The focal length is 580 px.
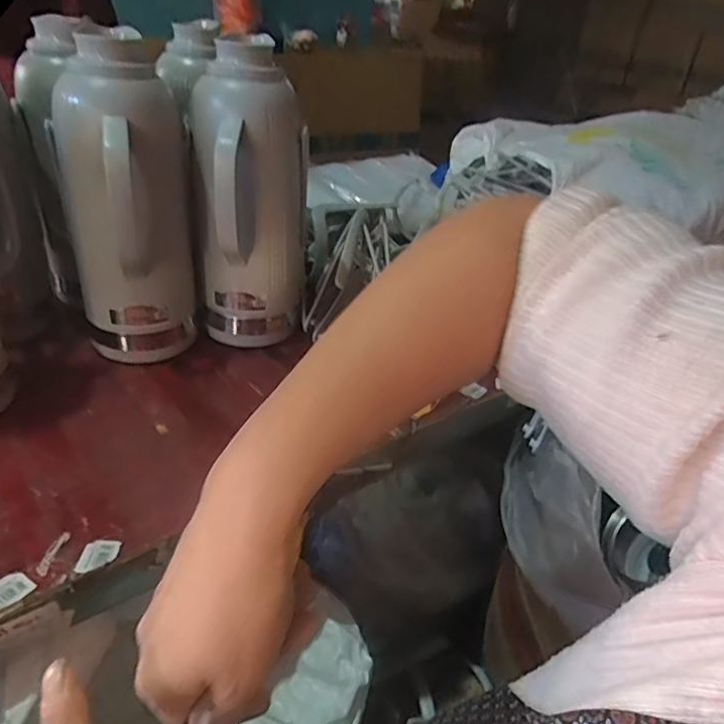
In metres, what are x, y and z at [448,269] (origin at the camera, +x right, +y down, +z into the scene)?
(0.045, -0.048, 0.302)

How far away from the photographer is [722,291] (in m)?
0.236

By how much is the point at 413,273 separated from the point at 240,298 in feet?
1.580

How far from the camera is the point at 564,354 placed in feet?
0.871

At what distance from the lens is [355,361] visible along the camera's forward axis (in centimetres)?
28.8

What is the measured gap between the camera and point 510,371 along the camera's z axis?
0.306 metres

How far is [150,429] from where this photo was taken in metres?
0.622

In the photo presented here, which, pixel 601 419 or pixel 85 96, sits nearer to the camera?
pixel 601 419

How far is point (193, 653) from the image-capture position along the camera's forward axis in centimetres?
23.7

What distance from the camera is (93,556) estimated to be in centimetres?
48.7

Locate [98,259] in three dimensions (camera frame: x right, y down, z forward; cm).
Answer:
(-29.8, -11.6, 65.8)

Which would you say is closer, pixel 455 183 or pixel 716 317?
pixel 716 317

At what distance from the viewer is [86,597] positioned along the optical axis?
18.99 inches

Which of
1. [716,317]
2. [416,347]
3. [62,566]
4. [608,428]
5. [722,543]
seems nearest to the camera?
[722,543]

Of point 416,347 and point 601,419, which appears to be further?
point 416,347

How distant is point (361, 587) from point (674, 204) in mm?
830

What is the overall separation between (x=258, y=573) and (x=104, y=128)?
0.509m

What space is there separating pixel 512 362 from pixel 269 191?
46.7 centimetres

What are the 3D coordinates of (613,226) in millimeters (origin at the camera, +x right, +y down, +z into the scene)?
(118, -64, 274)

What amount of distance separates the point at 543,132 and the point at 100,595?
0.928 m

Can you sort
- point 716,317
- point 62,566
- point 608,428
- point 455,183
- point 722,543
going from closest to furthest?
point 722,543 < point 716,317 < point 608,428 < point 62,566 < point 455,183

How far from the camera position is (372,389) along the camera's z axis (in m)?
0.288

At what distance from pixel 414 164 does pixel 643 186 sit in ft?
2.378
